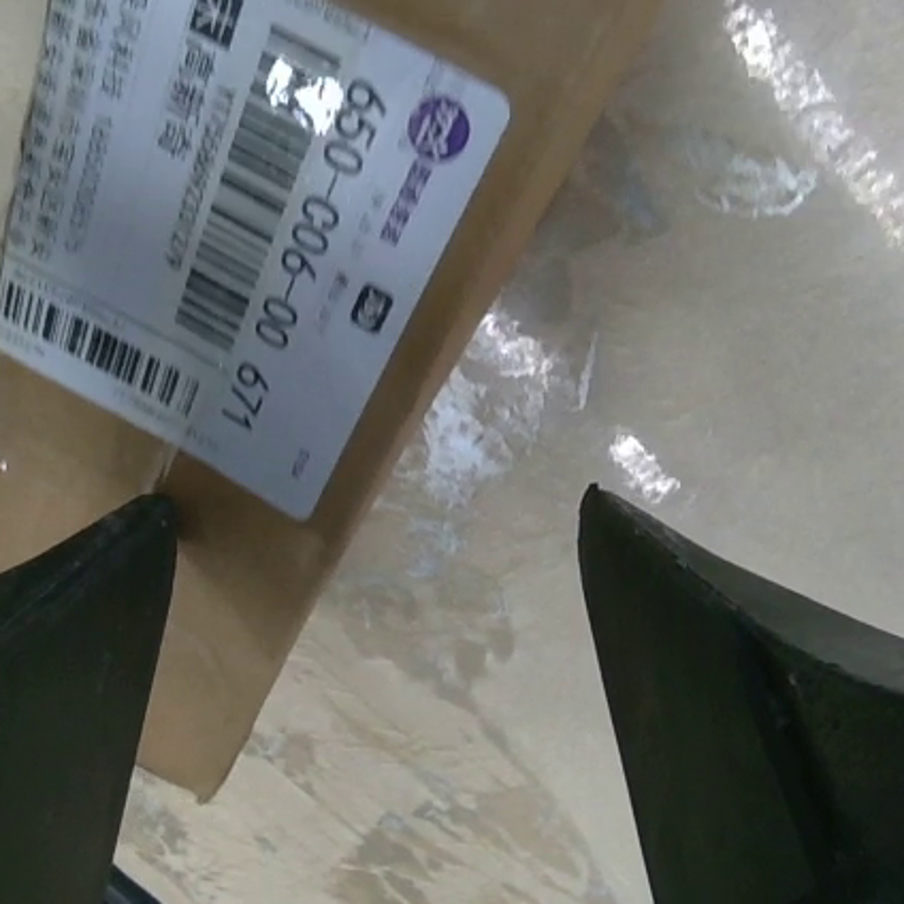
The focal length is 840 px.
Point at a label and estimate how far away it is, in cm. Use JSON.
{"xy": [252, 167], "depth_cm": 11.9}
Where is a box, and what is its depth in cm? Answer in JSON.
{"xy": [318, 94], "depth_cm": 11.1}
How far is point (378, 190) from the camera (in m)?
0.114
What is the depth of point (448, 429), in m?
0.208
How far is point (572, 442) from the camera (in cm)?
20.1
